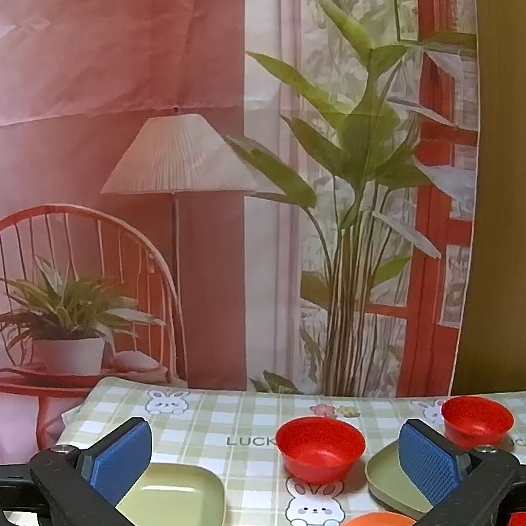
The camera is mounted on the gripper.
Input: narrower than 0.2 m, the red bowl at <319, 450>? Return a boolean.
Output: True
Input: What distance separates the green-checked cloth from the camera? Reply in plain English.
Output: Roughly 0.671 m.
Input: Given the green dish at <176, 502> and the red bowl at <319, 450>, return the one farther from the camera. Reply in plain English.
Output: the red bowl
